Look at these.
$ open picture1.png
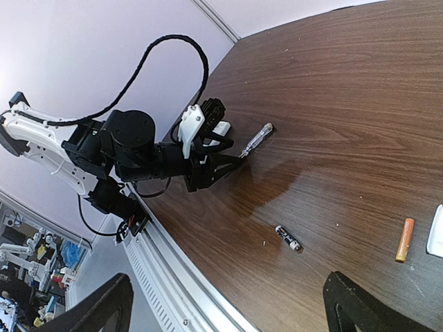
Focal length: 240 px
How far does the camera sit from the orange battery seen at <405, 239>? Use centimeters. Estimated at 17.2 cm.
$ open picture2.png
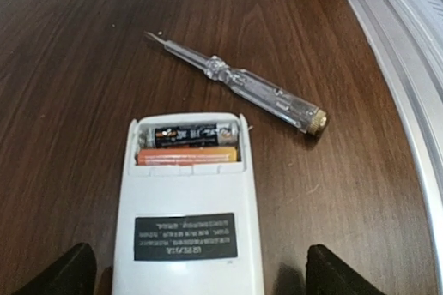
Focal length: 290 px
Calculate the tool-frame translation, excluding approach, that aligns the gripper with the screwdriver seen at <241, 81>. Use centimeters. Jog 2.2 cm to the right and 3.8 cm up.
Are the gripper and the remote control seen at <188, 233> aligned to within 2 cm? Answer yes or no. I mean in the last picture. Yes.
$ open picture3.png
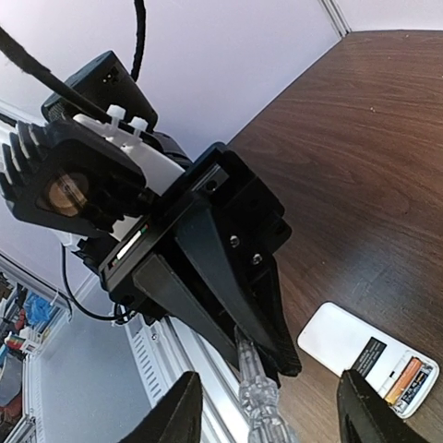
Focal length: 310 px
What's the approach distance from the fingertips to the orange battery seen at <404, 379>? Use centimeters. I'd say 8.2 cm.
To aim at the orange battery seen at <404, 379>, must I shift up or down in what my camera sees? That's a move down.
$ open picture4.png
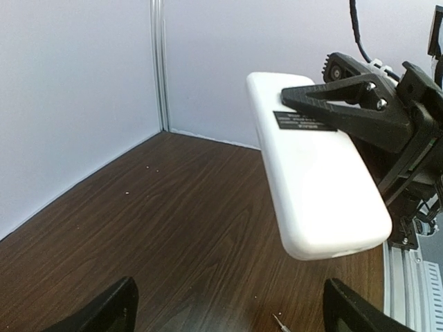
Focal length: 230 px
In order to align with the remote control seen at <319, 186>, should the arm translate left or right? Going by the photo, right.
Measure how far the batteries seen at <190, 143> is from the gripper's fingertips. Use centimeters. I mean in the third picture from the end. It measures 5.2 cm.
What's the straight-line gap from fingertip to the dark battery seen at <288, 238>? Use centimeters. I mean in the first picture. roughly 19.4 cm
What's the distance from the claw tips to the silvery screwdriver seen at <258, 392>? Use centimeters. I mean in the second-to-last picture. Something like 0.9 cm.
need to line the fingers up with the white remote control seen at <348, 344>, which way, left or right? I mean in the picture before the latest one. Confirmed: right.
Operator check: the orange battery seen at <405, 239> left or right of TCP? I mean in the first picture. For the orange battery seen at <405, 239>, it's right.
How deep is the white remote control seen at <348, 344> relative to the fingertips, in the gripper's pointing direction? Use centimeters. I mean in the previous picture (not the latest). The white remote control seen at <348, 344>: 12.9 cm.
